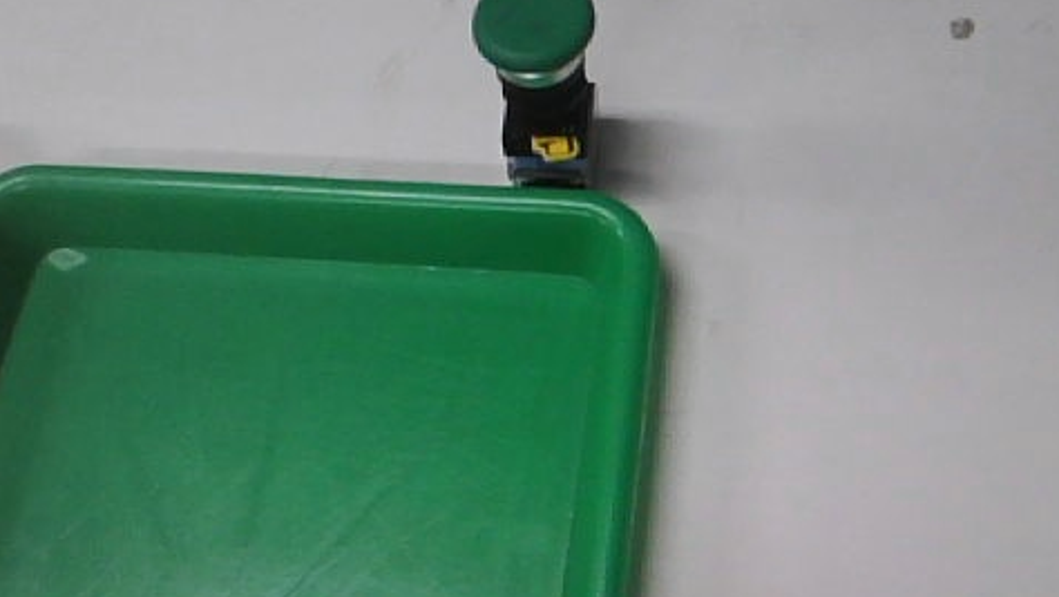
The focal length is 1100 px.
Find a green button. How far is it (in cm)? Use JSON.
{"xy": [532, 25], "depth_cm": 34.0}
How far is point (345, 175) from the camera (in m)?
0.417
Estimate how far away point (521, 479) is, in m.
0.363
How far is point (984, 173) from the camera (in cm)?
39.5
